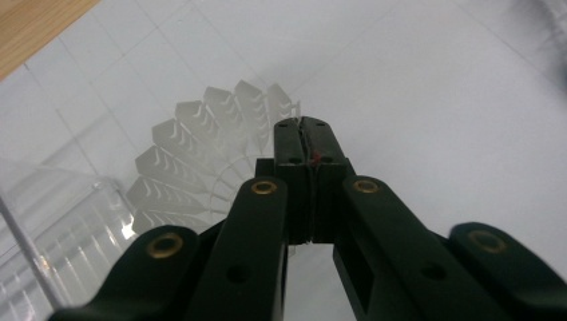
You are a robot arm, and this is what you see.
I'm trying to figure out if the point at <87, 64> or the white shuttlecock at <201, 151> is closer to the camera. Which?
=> the white shuttlecock at <201, 151>
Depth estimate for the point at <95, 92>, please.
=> 0.202 meters
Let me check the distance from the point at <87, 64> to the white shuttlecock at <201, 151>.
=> 0.121 meters
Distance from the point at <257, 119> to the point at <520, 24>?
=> 0.165 meters
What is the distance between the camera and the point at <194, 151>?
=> 0.165 meters
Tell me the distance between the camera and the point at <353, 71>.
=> 0.179 meters
